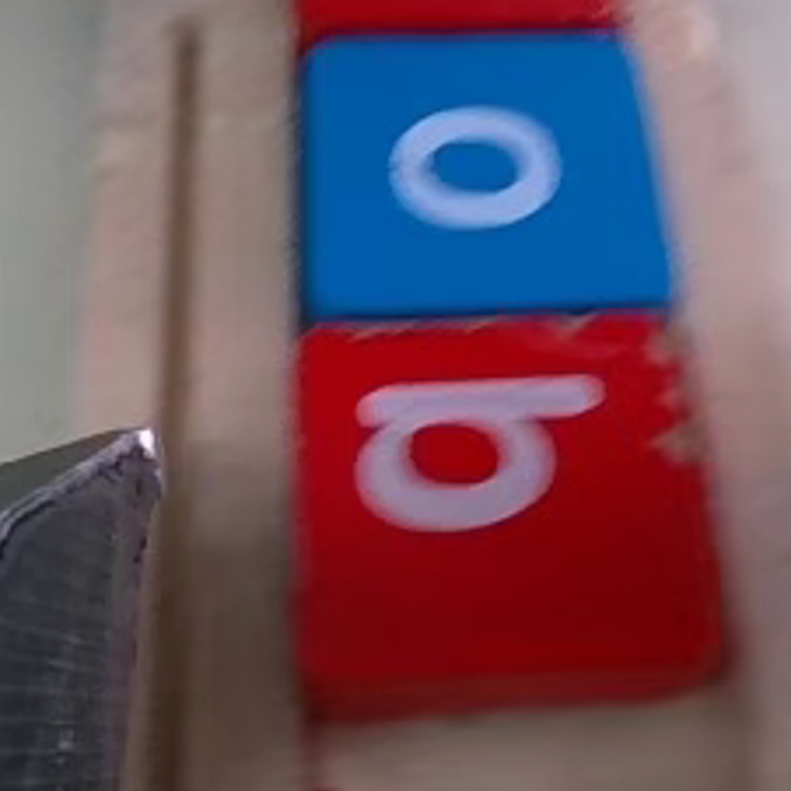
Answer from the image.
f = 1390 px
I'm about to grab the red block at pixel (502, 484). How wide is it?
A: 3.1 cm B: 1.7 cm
A

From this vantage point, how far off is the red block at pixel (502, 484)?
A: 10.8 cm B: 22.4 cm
A

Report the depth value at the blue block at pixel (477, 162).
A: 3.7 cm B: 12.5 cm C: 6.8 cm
B

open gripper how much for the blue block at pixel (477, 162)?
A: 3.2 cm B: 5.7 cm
A

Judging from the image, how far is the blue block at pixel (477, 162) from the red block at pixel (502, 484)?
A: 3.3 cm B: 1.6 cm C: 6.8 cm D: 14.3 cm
A

